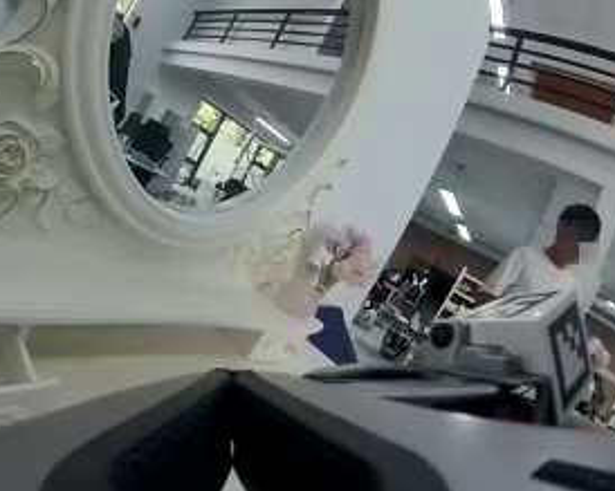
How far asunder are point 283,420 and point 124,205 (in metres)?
0.362

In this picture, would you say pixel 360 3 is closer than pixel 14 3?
No

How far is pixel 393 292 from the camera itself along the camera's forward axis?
6.318 meters

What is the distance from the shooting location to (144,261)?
44.1cm

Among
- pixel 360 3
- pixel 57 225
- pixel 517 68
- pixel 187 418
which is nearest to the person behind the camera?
pixel 187 418

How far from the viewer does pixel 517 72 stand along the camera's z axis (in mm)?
3114

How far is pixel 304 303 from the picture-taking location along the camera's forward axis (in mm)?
688

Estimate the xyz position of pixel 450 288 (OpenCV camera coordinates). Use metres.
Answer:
(2.611, 0.791, 6.274)

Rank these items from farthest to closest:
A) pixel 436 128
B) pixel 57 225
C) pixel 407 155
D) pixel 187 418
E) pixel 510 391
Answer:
pixel 436 128
pixel 407 155
pixel 57 225
pixel 510 391
pixel 187 418

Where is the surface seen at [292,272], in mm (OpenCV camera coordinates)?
(-29, 57, 718)

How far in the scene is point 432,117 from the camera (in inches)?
41.09

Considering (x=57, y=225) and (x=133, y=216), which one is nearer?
(x=57, y=225)

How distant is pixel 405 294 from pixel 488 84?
12.774ft

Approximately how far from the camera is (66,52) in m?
0.233

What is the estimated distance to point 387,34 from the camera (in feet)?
1.972

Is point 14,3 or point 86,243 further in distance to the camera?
point 86,243

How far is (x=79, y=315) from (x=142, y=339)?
0.627 ft

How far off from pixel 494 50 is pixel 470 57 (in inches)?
108.33

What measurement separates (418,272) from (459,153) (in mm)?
2718

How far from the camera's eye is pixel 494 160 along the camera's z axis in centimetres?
368.4

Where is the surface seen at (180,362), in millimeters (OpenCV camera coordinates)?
(-178, 176, 462)

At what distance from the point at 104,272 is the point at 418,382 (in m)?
0.367

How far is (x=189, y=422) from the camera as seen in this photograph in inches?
3.17
